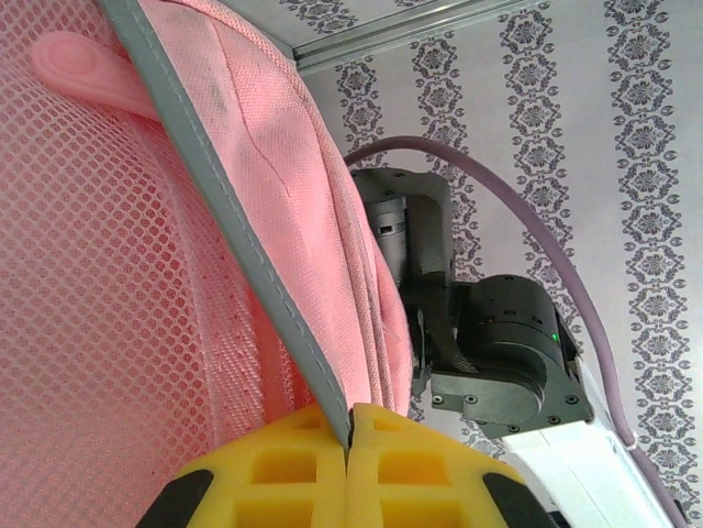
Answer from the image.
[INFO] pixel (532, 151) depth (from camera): 64.7 cm.
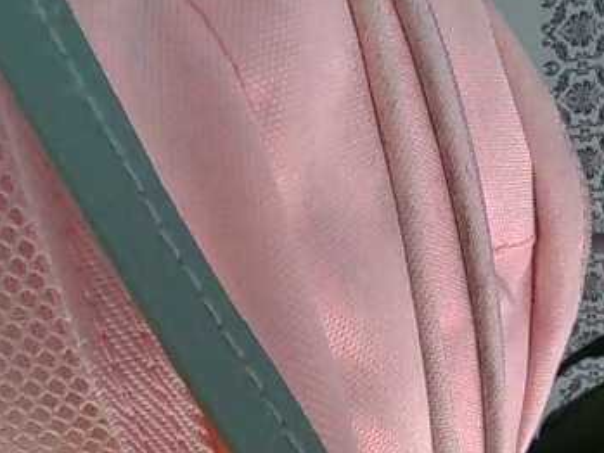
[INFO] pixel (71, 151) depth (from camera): 6.6 cm.
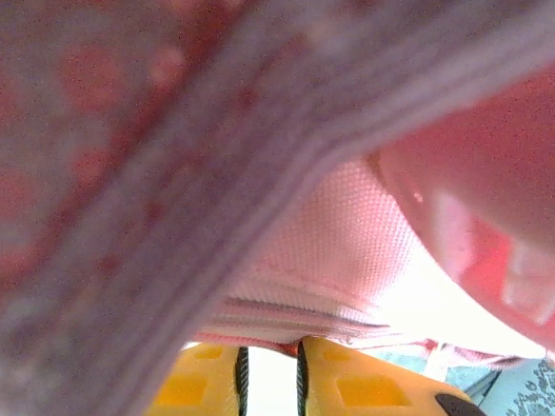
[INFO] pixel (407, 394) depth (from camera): 6.4 cm.
